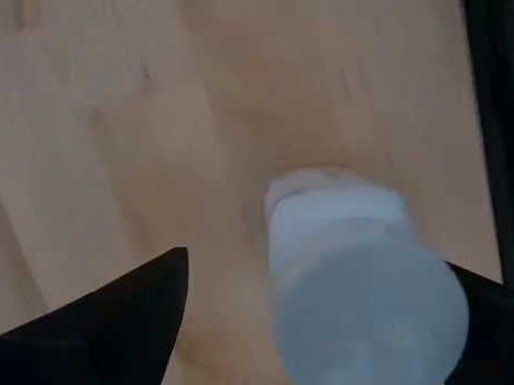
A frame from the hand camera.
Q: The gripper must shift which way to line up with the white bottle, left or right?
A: right
